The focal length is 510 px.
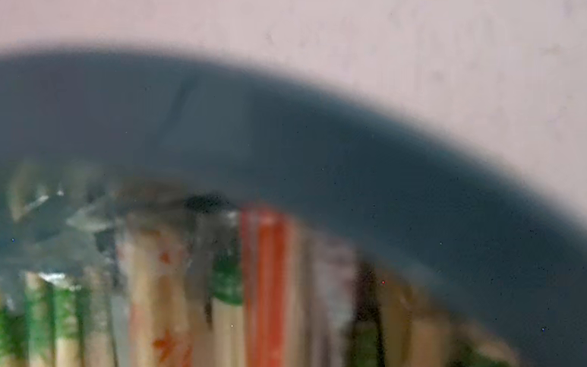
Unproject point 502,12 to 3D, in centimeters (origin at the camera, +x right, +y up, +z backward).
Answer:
(3.1, 2.3, -8.1)

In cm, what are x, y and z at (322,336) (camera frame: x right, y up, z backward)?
(0.4, -2.2, -7.4)

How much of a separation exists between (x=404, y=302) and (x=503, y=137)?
0.029 meters

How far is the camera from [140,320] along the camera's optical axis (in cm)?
8.4

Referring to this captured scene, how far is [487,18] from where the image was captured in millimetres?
82

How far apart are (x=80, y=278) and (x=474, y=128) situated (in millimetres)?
72

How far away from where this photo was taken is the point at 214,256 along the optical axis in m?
0.085

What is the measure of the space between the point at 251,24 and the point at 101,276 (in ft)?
0.162

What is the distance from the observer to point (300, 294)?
7.3cm

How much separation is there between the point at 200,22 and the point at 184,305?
0.047 meters

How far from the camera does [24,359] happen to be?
9.5 centimetres

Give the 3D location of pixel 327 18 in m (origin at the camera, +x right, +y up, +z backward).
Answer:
(0.005, 0.024, -0.089)

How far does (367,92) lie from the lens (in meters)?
0.088

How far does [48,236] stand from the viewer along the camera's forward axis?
9.3 cm

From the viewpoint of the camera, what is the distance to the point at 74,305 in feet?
0.301

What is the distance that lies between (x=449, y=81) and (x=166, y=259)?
5.3 cm

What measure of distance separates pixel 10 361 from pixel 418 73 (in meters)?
0.090

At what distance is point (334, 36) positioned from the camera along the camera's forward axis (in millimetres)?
89
